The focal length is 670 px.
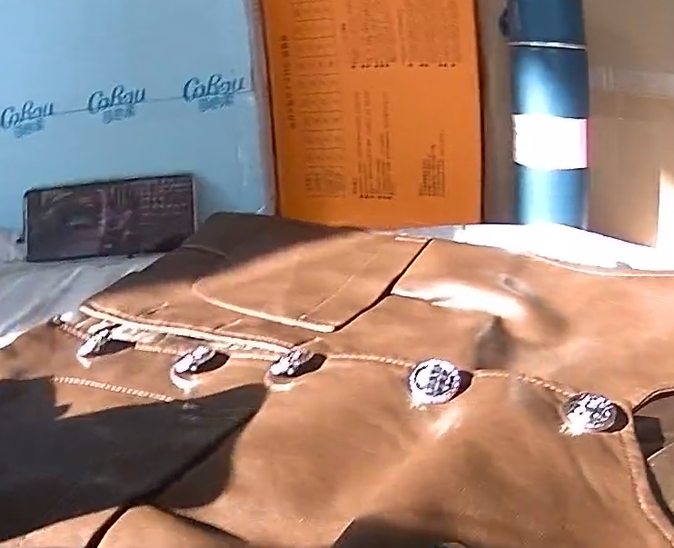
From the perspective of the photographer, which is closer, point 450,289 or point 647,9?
point 450,289

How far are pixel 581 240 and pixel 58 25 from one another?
0.463 meters

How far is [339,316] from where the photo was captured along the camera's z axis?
1.198ft

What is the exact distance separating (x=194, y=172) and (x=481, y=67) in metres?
0.269

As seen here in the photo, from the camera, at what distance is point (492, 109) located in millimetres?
578

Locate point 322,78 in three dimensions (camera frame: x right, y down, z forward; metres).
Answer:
(-0.009, -0.178, 0.605)

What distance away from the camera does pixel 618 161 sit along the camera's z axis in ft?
1.838

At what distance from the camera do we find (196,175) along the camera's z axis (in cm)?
58.4

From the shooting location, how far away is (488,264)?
418 millimetres

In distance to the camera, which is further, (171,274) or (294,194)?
(294,194)

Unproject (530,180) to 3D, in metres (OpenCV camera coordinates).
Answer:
(0.154, -0.076, 0.521)

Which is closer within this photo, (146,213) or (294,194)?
(146,213)

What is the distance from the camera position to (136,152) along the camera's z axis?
0.572 meters

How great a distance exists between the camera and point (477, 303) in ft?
1.244

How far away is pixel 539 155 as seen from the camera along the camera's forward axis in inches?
20.11

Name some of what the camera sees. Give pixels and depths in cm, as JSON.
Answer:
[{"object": "light blue board", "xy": [35, 102], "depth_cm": 55.0}, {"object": "blue flask", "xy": [549, 106], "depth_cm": 49.4}, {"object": "phone", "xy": [110, 217], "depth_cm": 56.5}, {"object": "orange board", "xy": [371, 74], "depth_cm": 59.4}]

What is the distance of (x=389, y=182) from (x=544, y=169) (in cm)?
15.6

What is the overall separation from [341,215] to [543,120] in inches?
8.61
